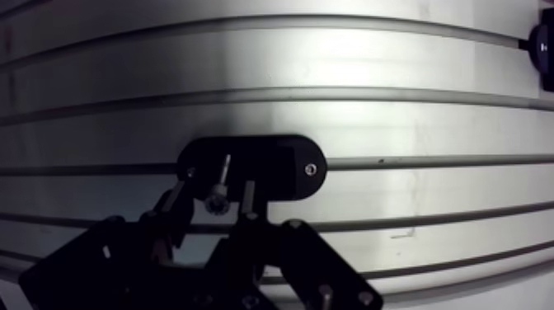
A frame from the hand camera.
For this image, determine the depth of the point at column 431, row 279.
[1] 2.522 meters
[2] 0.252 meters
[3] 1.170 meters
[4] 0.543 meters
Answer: 2
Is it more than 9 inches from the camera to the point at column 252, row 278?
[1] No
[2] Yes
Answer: 1
